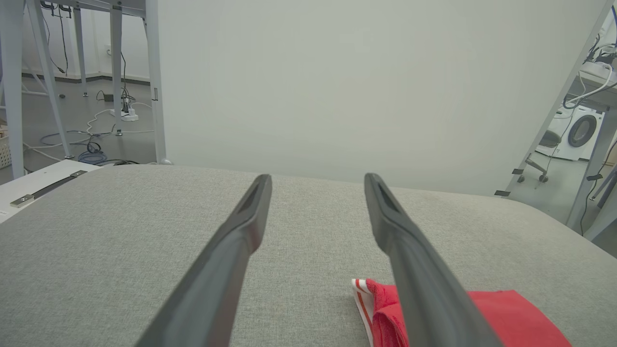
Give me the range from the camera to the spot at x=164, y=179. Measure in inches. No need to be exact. 16in
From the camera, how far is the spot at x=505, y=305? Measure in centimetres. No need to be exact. 25cm
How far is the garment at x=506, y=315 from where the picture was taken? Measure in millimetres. 237mm
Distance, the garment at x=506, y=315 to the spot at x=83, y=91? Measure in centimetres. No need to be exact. 299cm
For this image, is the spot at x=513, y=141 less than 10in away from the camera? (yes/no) no
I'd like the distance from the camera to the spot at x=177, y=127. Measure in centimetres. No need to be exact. 68cm
